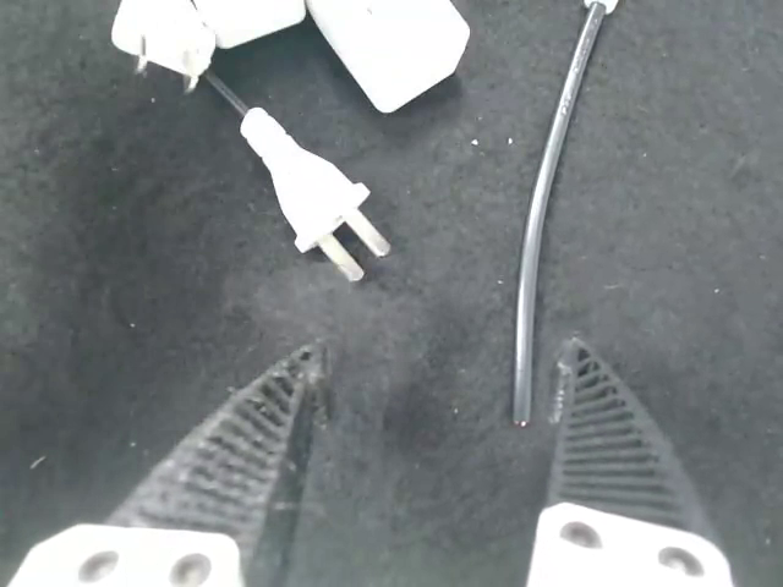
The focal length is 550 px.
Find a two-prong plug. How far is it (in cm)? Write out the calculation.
Position in the image: (316, 199)
Endpoints: (280, 206), (344, 175)
Apparent size = √((344 − 280)² + (206 − 175)²) = 71 px
Real size ≈ 2.0 cm
Depth = focal length × real size / apparent size = 550 × 2.0 / 71 = 15.5 cm
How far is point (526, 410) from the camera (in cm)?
15.2
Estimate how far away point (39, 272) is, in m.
0.157
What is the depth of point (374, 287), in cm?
15.9
